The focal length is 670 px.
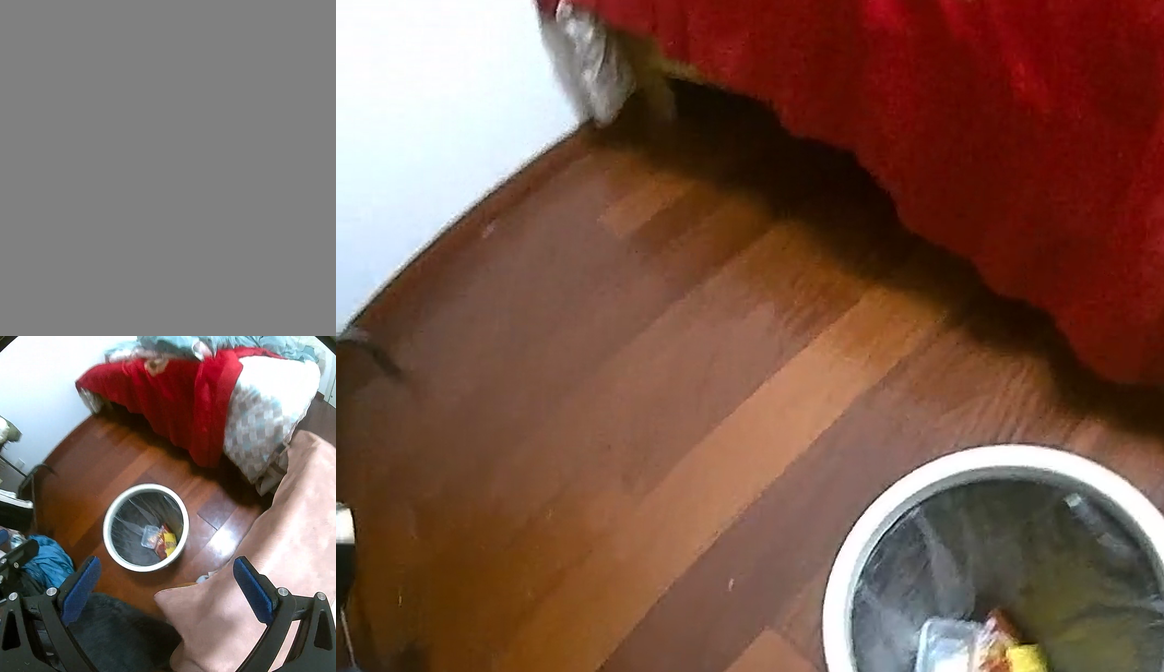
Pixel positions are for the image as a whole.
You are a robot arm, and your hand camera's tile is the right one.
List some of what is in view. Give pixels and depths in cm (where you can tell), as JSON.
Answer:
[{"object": "white round bin", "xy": [1010, 628], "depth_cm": 56.3}, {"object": "wooden floor", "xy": [670, 465], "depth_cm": 86.3}, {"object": "red blanket", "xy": [1019, 128], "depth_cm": 64.1}, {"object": "clear plastic tray", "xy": [944, 662]}]

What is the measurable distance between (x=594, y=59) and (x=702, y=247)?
1.872 feet

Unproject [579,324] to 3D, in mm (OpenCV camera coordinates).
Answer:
(-287, -30, 1107)

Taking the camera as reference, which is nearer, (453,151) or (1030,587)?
(1030,587)

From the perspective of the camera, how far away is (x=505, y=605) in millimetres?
798

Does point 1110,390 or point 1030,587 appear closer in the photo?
point 1030,587

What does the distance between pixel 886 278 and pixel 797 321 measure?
147 mm

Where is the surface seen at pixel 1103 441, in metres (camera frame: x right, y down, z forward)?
(0.420, 0.115, 0.714)

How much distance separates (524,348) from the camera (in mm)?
1114

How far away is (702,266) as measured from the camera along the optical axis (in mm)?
1111

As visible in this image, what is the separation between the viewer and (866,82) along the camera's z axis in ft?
2.584

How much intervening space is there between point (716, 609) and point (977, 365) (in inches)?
17.68

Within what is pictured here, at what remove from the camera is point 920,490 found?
446 millimetres

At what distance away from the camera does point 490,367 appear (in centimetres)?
111.0

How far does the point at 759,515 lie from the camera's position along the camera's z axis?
77.8cm

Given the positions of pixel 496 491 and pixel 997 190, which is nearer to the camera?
pixel 997 190

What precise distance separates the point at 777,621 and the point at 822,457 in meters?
0.211

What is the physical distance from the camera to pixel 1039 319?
0.860 meters
